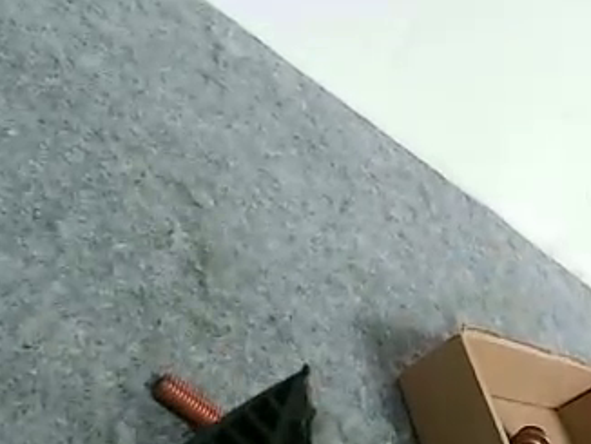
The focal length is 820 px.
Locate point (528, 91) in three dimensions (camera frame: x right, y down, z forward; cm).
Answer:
(14.5, -8.1, 50.8)

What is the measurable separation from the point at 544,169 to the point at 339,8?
7.44 inches

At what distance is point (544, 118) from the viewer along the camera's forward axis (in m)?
0.522

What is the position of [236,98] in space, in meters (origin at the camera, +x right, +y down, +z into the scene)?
(-0.029, -0.061, 0.413)

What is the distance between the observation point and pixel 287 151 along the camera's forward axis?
418 mm

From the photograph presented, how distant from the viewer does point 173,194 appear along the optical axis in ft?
1.085

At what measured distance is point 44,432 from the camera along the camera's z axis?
22.6cm

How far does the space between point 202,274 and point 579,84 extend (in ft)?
1.005

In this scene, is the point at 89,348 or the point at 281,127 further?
the point at 281,127

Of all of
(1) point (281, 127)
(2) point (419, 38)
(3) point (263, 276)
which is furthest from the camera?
(2) point (419, 38)

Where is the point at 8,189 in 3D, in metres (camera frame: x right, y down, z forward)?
(-0.092, -0.010, 0.273)

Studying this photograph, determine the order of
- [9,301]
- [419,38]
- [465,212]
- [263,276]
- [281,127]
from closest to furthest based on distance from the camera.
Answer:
[9,301] → [263,276] → [281,127] → [419,38] → [465,212]

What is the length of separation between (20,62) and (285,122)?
0.501ft

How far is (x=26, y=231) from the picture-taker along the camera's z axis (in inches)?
10.50

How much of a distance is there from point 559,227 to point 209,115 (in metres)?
0.315

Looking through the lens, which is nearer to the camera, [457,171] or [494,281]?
[494,281]

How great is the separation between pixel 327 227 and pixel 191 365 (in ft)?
0.454

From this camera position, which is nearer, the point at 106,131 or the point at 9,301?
the point at 9,301

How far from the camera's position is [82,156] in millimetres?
308

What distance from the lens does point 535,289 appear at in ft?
1.788

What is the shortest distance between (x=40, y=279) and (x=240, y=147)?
0.150m

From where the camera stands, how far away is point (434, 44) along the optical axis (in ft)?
1.582

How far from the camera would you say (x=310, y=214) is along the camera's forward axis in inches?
15.58
